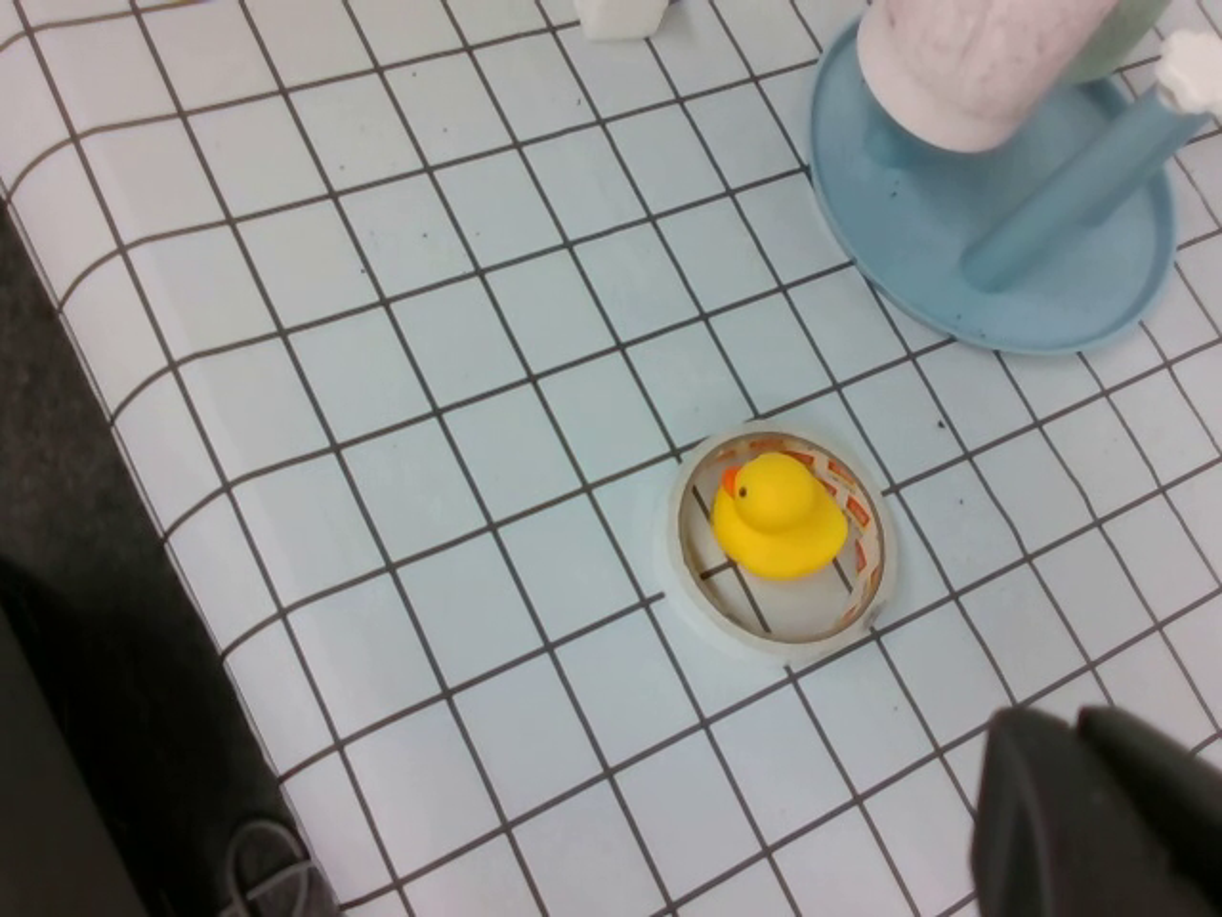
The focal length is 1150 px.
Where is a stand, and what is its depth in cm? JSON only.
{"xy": [896, 232], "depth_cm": 50.7}
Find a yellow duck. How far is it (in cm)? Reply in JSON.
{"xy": [776, 518], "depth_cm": 41.0}
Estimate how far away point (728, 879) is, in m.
0.399
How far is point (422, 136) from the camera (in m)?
0.467
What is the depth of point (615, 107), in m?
0.495
